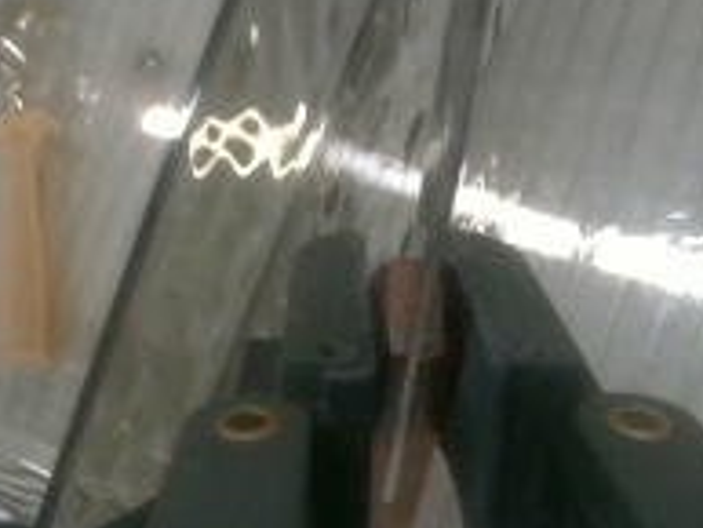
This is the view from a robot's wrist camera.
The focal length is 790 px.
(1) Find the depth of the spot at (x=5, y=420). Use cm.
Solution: Estimated at 24.0 centimetres.
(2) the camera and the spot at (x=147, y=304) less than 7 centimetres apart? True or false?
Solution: False
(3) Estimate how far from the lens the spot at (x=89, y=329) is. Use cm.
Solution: Approximately 23.5 centimetres.
